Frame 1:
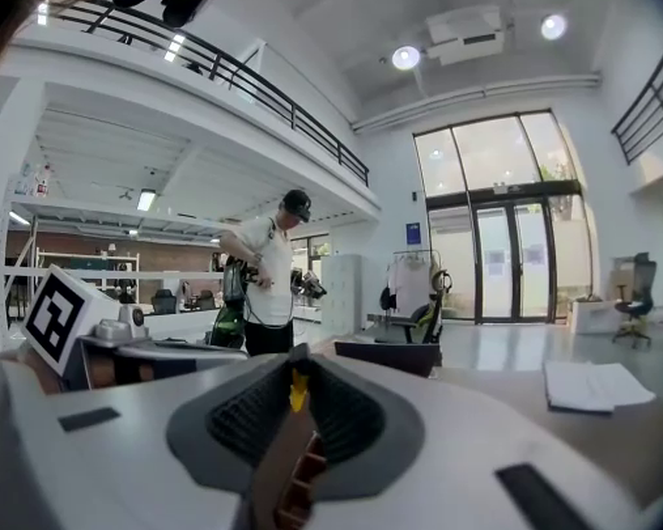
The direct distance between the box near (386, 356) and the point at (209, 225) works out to 1.47m.
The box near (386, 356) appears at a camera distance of 0.55m.
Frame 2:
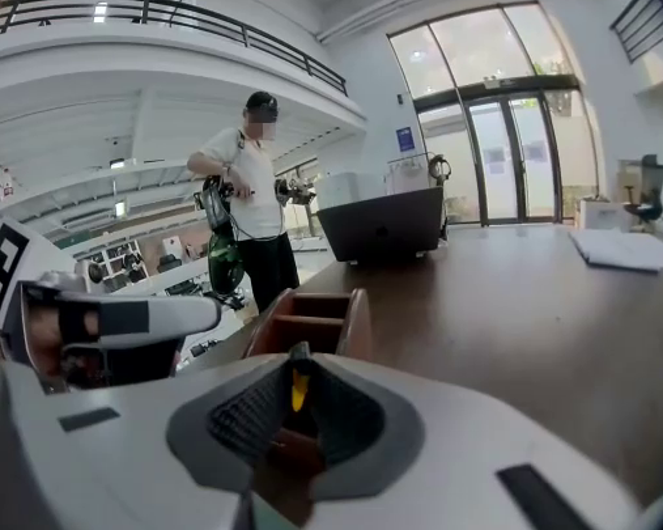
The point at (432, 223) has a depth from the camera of 0.46m.
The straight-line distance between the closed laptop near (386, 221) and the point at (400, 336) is 0.28m.
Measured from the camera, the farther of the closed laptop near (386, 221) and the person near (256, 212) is the person.
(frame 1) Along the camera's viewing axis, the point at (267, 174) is 2.52m out.
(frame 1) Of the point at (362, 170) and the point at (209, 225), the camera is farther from the point at (362, 170).
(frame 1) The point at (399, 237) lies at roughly 4.07m from the camera.
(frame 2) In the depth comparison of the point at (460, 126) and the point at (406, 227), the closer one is the point at (406, 227).
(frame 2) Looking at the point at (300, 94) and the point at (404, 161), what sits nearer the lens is the point at (300, 94).
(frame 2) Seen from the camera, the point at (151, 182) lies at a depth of 1.14m.
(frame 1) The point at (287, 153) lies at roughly 1.95m from the camera.
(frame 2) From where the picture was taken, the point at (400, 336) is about 0.30m away.
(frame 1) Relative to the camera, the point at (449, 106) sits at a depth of 3.39m.
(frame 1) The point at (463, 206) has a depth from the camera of 3.64m.
